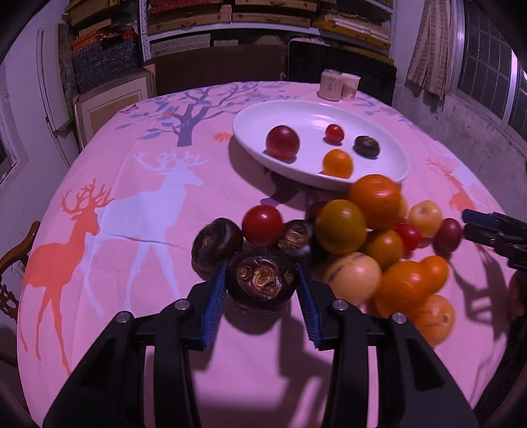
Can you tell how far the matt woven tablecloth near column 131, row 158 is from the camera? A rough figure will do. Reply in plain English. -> The camera is separated from the matt woven tablecloth near column 131, row 158 by 244 millimetres.
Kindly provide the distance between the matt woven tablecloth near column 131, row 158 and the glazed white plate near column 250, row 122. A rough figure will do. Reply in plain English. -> The straight-line distance between the matt woven tablecloth near column 131, row 158 and the glazed white plate near column 250, row 122 is 186 millimetres.
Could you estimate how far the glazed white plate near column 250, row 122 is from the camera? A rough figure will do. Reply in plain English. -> Measured from the camera, the glazed white plate near column 250, row 122 is 283 millimetres away.
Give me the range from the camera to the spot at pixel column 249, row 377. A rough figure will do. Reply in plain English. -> From the lens, the spot at pixel column 249, row 377 is about 98 millimetres away.
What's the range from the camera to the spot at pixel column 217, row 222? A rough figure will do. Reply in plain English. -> The depth at the spot at pixel column 217, row 222 is 150 millimetres.
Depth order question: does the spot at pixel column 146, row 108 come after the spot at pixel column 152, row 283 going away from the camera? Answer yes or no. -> yes
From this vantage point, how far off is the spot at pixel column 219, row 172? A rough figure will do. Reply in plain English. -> The estimated depth of the spot at pixel column 219, row 172 from the camera is 234 millimetres.
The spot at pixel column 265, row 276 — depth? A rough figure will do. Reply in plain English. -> Seen from the camera, the spot at pixel column 265, row 276 lies at a depth of 102 millimetres.
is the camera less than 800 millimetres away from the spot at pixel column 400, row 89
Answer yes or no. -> no
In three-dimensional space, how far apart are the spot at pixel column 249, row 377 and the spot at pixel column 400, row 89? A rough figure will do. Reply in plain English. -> As the crow flies, the spot at pixel column 249, row 377 to the spot at pixel column 400, row 89 is 2049 millimetres.
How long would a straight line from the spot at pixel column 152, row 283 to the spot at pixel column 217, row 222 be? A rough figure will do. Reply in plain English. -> The spot at pixel column 152, row 283 and the spot at pixel column 217, row 222 sit about 72 millimetres from each other.
